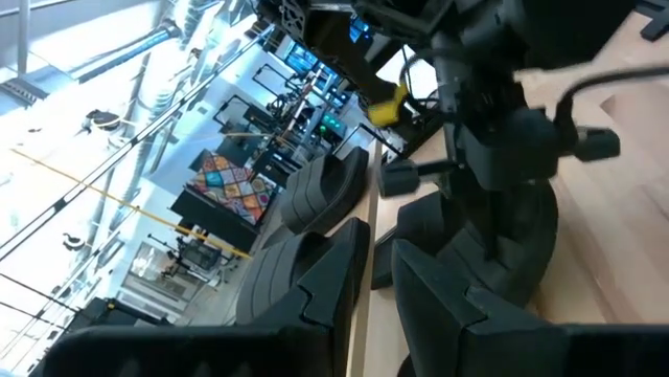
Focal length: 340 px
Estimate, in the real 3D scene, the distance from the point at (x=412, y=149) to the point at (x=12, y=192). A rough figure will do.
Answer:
418 cm
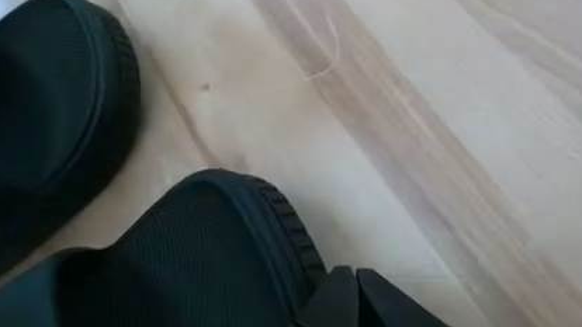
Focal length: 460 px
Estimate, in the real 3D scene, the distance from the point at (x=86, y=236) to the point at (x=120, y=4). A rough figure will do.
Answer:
10 cm
